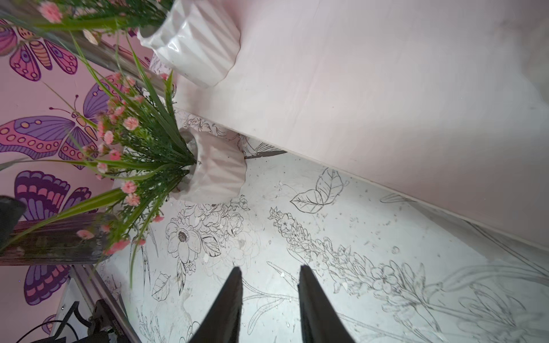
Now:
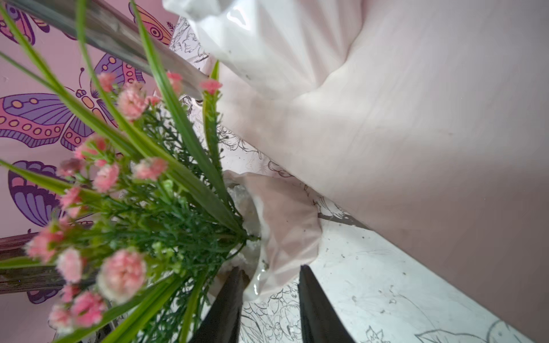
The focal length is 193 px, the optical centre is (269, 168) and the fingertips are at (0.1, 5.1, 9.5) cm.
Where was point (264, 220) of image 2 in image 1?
[199, 144]
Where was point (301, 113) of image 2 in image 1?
[219, 92]
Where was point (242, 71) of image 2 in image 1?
[182, 71]
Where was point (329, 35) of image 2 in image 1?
[218, 51]
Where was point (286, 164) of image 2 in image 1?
[213, 118]
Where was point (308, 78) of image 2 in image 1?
[217, 73]
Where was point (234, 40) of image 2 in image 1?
[173, 56]
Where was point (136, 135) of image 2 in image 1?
[131, 98]
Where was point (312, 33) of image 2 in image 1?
[207, 50]
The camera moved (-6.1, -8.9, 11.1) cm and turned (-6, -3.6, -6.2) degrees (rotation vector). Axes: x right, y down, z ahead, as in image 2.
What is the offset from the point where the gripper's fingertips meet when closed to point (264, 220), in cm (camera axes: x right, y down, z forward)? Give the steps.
Same point in image 1: (199, 144)
Lens distortion: small
With the camera's turn undone = (199, 144) rotated by (6, 3.6, 6.2) degrees = (215, 117)
Shift in y = 117 − 220 = -103 px
Pixels from centre = 117 − 168 = -51 px
Depth = (focal length × move down − pixels from centre × move ahead) / shift = (193 × (-8.9) − (-51) × 11.1) / (-103) = (-1717.7 − (-566.1)) / (-103) = -1151.6 / (-103) = 11.2 cm
Right of the camera ≈ -0.3 cm
Down from the camera ≈ 2.8 cm
From the fingertips = (right, down, depth) − fingertips = (-0.3, 2.8, 11.2) − (0.1, 5.1, 9.5) = (-0.4, -2.3, 1.7) cm
If I closed now, would that point be between the fingertips? no
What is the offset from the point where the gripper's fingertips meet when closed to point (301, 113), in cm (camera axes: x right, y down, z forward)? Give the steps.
Same point in image 1: (219, 92)
Lens distortion: small
With the camera's turn undone = (219, 92) rotated by (6, 3.6, 6.2) degrees = (239, 64)
Shift in x = 239 − 301 = -62 px
Pixels from centre = 239 − 269 = -30 px
Depth = (focal length × move right − pixels from centre × move ahead) / shift = (193 × (-6.1) − (-30) × 11.1) / (-62) = (-1177.3 − (-333)) / (-62) = -844.3 / (-62) = 13.6 cm
Right of the camera ≈ 2.3 cm
Down from the camera ≈ -3.6 cm
From the fingertips = (right, down, depth) − fingertips = (2.3, -3.6, 13.6) − (0.1, 5.1, 9.5) = (2.2, -8.7, 4.1) cm
If I closed now, would that point be between the fingertips? no
